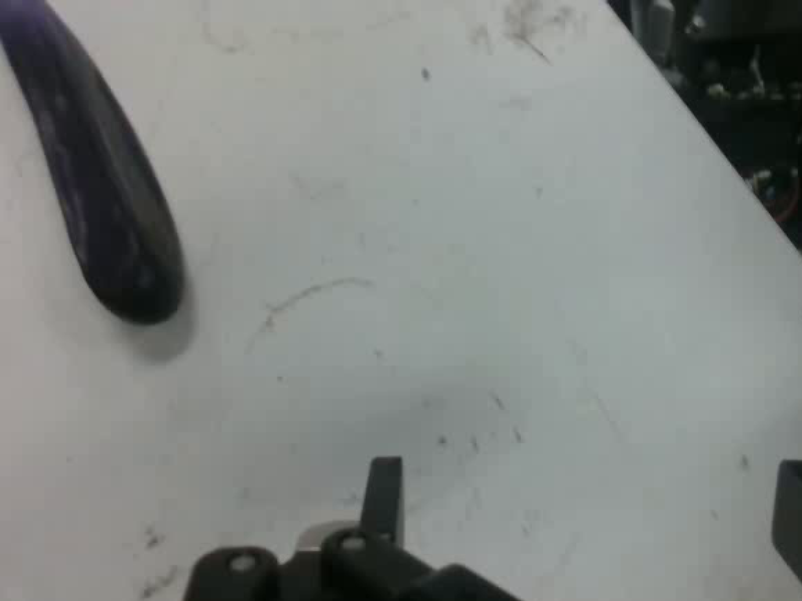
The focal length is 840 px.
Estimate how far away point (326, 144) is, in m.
0.393
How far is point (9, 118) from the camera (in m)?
0.404
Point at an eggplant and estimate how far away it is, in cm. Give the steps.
Position in the image: (104, 208)
Edges: (50, 172), (138, 139)
Size in pixels = √((138 - 50)² + (172 - 139)²) = 94 px
Real size ≈ 4.2 cm
Distance from the camera = focal length × real size / size in pixels = 840 × 4.2 / 94 = 37.5 cm
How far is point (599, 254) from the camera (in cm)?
37.4
